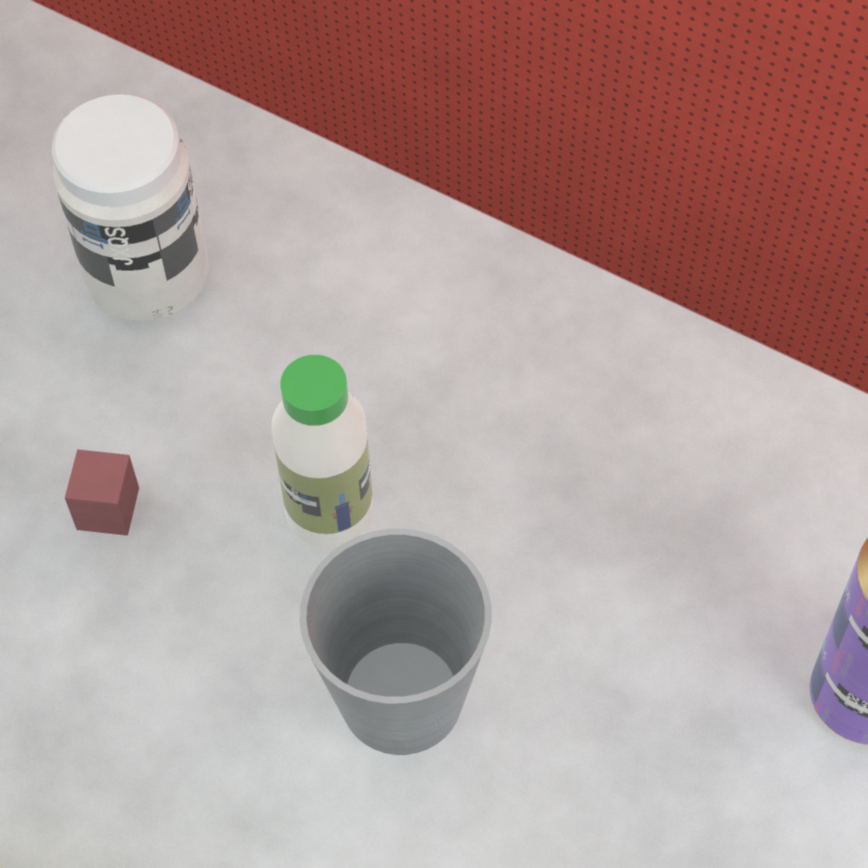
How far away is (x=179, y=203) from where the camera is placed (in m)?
0.943

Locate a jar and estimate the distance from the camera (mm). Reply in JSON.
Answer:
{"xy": [130, 207], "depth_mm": 926}

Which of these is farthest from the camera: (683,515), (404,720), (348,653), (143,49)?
(143,49)

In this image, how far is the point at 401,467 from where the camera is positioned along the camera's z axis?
0.962 meters

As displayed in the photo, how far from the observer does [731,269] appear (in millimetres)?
1390

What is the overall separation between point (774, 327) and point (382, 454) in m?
0.539

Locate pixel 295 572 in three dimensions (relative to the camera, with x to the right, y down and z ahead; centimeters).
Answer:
(-6.8, 6.8, 93.3)

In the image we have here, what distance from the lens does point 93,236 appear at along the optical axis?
944mm

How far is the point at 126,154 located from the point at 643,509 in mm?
310

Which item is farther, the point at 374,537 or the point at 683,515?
the point at 683,515

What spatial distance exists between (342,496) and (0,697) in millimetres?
189

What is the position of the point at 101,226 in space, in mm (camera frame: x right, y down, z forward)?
(-165, -102, 934)

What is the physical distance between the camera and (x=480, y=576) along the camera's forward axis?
0.827 meters

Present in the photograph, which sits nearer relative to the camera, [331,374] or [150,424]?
[331,374]

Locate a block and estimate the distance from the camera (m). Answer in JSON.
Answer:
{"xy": [101, 492], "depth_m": 0.919}

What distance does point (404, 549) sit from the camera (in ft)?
2.780

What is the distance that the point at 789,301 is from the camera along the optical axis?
1382 mm

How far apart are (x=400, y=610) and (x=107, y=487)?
0.519ft

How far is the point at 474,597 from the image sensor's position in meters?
0.836
